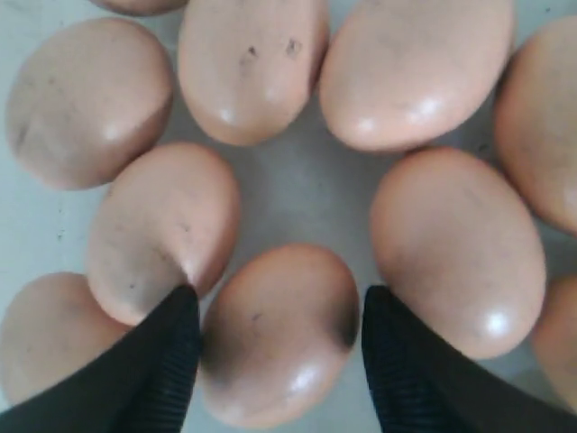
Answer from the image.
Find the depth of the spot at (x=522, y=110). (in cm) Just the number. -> 10.7
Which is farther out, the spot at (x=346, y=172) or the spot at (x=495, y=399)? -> spot at (x=346, y=172)
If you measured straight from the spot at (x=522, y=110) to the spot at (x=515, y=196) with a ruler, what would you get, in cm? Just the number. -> 2.1
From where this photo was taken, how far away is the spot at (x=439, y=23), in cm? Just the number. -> 10.4
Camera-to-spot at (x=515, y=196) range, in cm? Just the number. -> 11.1
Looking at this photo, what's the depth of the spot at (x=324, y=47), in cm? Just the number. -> 11.8
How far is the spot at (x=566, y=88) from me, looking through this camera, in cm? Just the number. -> 10.1
